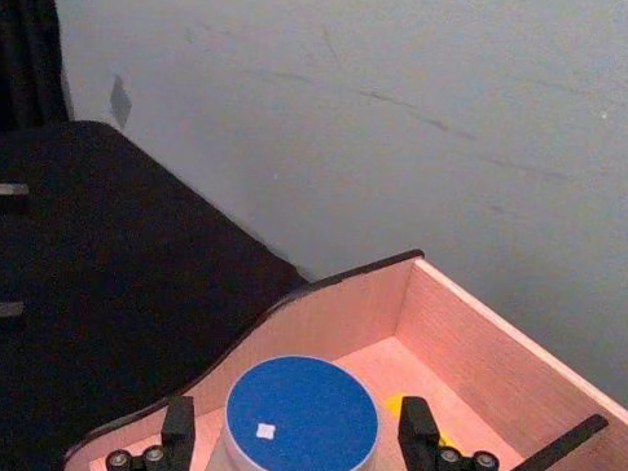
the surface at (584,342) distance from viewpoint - 29.1cm
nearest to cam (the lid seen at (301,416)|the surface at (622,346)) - the lid seen at (301,416)
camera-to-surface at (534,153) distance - 27.9cm
